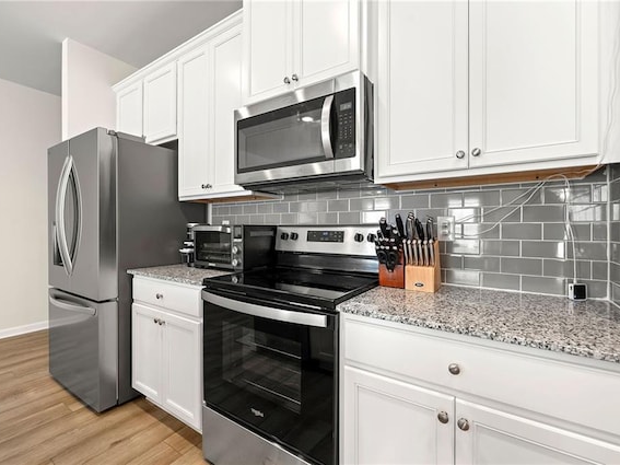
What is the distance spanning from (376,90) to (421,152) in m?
0.37

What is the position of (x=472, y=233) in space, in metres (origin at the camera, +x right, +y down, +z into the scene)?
(0.79, 0.01, 1.51)

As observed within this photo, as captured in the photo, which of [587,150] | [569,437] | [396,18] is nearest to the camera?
[569,437]

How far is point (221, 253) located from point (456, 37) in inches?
66.7

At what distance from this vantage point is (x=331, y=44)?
1488mm

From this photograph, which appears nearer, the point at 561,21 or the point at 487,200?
the point at 561,21

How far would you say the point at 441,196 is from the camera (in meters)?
1.59

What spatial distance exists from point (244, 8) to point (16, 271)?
3.84 m

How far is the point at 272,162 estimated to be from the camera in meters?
1.68

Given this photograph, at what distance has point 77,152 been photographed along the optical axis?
86.6 inches

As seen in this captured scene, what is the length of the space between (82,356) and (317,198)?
6.29ft

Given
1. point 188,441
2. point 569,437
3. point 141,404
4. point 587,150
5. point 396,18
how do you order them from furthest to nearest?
point 141,404 → point 188,441 → point 396,18 → point 587,150 → point 569,437

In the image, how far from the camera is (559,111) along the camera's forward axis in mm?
1084

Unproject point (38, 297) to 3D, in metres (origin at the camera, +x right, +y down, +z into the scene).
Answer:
(-3.18, 0.76, 3.76)

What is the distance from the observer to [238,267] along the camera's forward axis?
6.21 ft

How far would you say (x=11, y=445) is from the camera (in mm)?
1780

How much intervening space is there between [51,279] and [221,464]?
6.46 ft

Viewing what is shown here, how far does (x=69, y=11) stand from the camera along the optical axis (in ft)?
7.85

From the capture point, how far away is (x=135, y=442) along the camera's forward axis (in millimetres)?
1788

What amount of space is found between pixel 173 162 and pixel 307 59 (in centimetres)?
138

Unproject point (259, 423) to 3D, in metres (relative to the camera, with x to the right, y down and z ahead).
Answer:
(-0.22, 0.86, 1.41)

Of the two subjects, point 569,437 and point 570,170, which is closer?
point 569,437

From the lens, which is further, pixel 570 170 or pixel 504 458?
pixel 570 170
